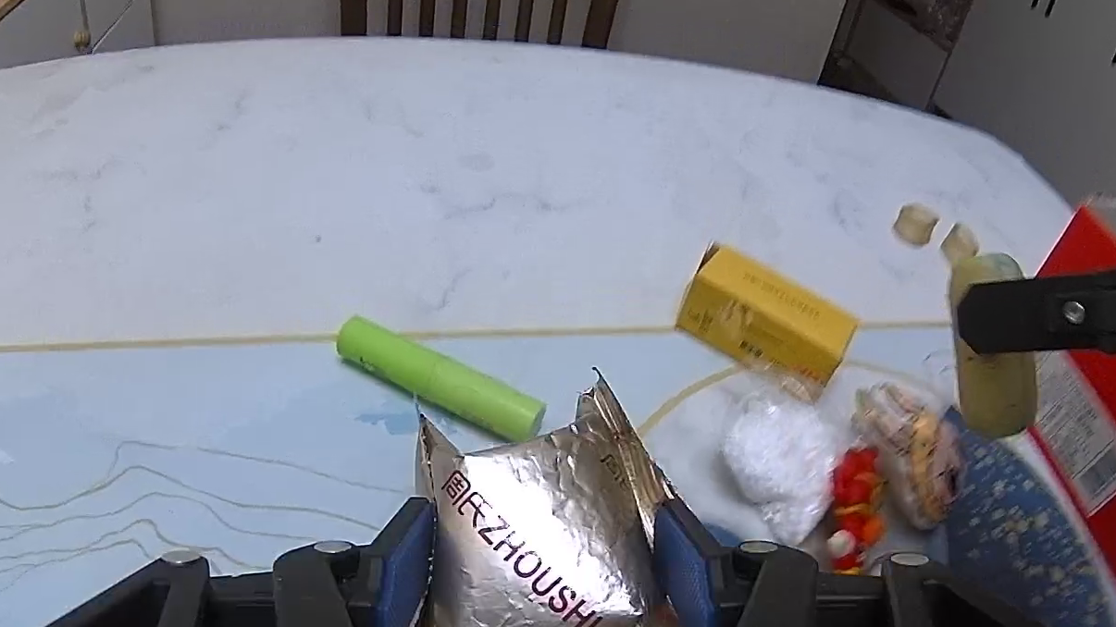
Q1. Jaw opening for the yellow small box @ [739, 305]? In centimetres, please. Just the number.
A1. 3.9

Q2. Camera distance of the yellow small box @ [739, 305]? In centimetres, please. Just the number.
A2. 27.6

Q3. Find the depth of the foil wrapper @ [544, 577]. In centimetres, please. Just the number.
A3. 13.0

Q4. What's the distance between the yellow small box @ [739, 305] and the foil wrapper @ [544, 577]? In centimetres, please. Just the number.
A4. 17.8

